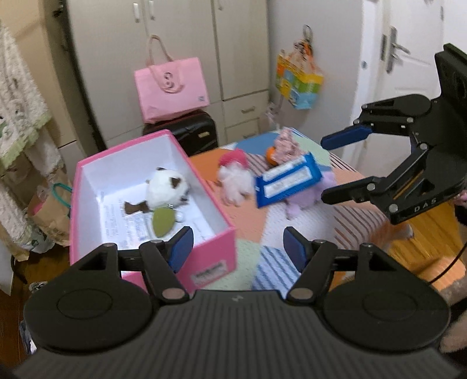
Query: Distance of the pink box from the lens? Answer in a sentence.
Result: The pink box appears at a camera distance of 41 cm.
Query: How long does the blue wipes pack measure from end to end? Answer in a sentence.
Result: Along its longest axis, the blue wipes pack measures 13 cm.
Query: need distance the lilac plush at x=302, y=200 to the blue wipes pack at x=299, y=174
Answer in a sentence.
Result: Taking depth into account, the lilac plush at x=302, y=200 and the blue wipes pack at x=299, y=174 are 5 cm apart.
